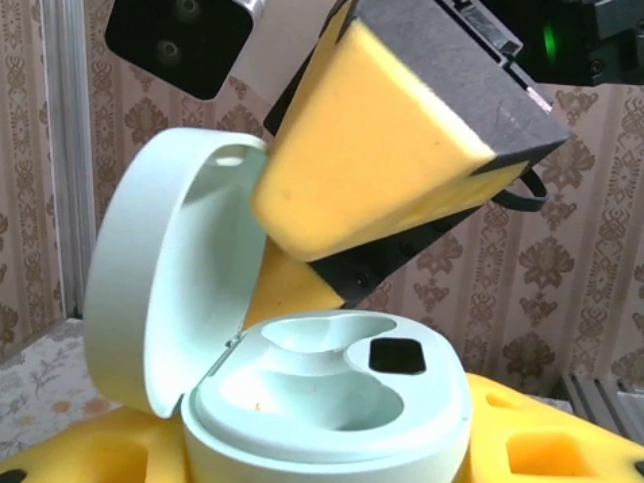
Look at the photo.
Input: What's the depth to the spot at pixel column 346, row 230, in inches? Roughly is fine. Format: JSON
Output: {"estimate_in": 3}
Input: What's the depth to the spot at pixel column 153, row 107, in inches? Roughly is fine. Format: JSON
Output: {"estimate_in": 29}
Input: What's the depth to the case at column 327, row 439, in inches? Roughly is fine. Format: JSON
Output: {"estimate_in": 2}
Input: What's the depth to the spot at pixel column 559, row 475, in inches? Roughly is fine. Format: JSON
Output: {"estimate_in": 3}
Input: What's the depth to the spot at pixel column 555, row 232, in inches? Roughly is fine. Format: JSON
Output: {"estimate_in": 26}
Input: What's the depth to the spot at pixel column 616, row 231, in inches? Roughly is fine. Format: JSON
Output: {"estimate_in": 26}
